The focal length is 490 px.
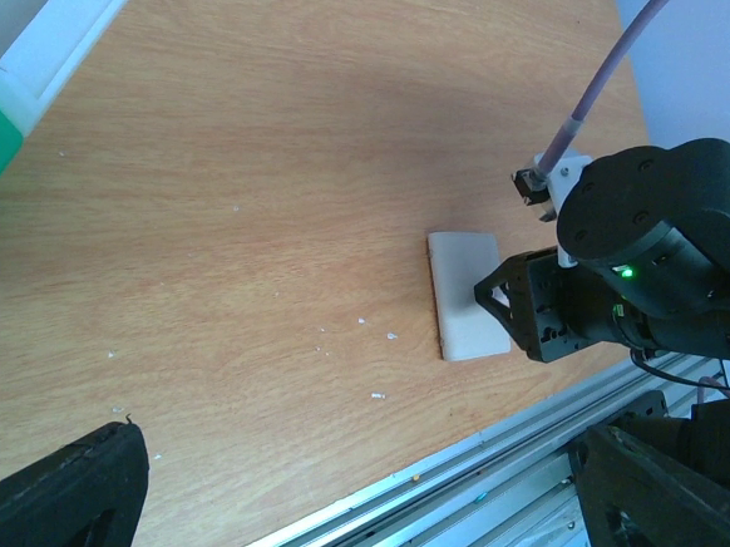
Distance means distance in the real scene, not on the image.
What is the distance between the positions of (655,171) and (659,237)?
3.0cm

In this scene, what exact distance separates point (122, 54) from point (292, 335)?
19.8cm

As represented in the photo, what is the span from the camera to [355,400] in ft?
1.12

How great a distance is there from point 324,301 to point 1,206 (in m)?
0.19

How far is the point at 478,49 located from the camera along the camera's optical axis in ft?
1.62

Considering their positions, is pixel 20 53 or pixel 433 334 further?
pixel 433 334

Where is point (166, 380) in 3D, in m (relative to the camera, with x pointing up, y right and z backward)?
(-0.060, -0.111, -0.271)

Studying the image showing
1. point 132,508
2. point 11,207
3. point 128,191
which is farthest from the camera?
point 128,191

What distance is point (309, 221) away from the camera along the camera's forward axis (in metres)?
0.34

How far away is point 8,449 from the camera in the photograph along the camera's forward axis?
225 millimetres

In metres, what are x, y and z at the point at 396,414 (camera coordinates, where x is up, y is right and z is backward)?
(-0.104, 0.024, -0.362)

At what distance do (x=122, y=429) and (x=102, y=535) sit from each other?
0.02 metres

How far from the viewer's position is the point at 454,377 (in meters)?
0.40

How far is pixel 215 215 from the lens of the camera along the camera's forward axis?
0.30m

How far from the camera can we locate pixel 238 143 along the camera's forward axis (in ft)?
1.05

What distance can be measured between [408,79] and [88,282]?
306 millimetres

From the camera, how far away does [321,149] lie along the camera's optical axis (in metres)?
0.36

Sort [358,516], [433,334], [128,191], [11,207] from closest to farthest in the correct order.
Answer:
[11,207] < [128,191] < [358,516] < [433,334]

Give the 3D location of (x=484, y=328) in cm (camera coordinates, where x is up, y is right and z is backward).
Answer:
(-4.6, 10.1, -41.5)

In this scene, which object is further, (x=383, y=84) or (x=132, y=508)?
(x=383, y=84)

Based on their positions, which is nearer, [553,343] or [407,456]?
[553,343]

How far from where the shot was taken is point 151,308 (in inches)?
10.76

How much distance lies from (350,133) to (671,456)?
421 mm
